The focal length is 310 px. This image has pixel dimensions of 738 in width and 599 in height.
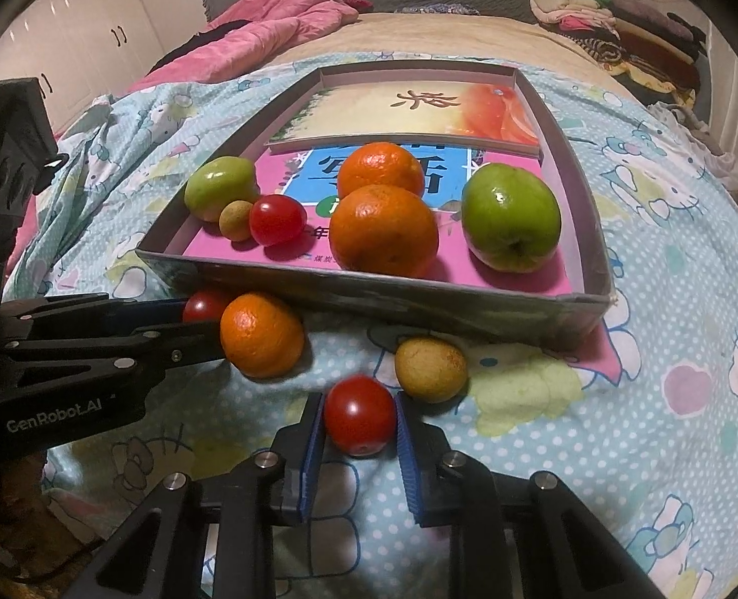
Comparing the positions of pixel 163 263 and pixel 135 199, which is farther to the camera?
pixel 135 199

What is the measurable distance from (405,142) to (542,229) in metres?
0.13

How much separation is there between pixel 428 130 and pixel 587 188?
0.385ft

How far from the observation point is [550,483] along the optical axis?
0.197 feet

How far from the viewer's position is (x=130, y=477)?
96 mm

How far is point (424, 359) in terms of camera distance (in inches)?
4.13

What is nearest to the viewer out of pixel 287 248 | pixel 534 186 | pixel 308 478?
pixel 308 478

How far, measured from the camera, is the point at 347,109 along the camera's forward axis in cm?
22.7

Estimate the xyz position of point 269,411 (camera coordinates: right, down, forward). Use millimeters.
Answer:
(-41, 45, 115)

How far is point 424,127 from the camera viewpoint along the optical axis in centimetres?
18.9

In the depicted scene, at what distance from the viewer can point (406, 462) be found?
8.4 centimetres

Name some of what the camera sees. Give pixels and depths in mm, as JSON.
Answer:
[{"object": "small brown fruit", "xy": [431, 369], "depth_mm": 102}]

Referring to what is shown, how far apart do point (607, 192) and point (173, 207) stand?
27.2 centimetres

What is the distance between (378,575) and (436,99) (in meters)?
0.31

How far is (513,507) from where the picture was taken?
58 mm

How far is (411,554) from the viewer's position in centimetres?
7.7

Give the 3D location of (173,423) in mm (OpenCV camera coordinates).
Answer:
(-89, 55, 110)

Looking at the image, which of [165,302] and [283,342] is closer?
[283,342]
